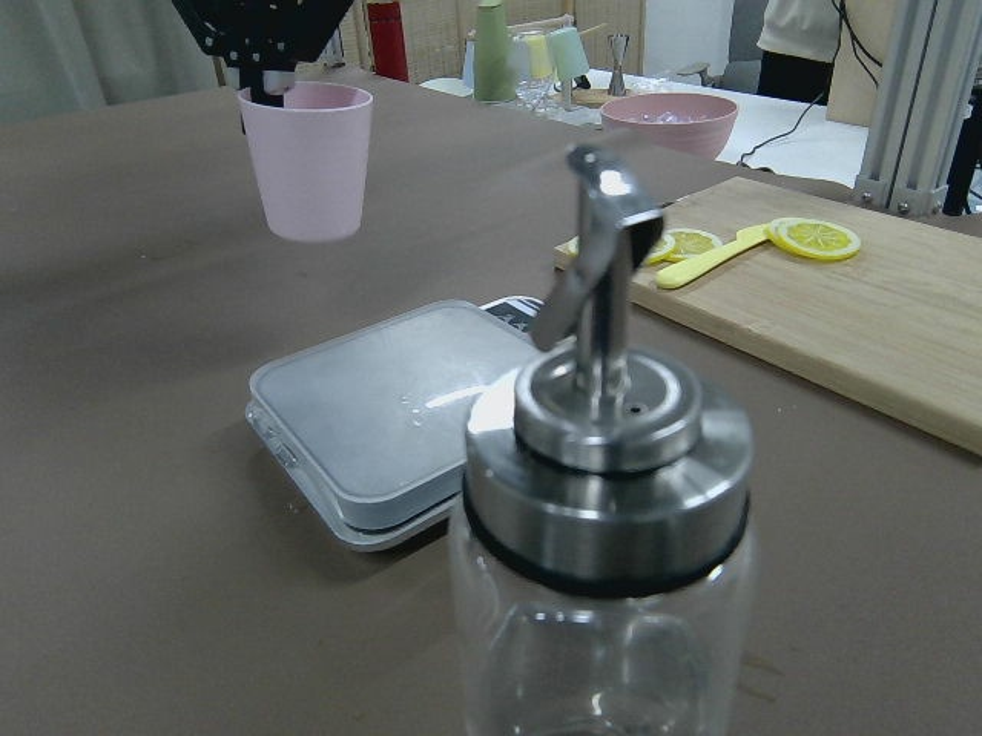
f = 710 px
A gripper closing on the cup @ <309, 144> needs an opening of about 7 cm.
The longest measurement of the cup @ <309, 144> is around 11 cm.
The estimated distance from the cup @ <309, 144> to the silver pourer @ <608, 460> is 37 cm.
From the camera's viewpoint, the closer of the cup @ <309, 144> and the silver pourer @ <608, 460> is the silver pourer.
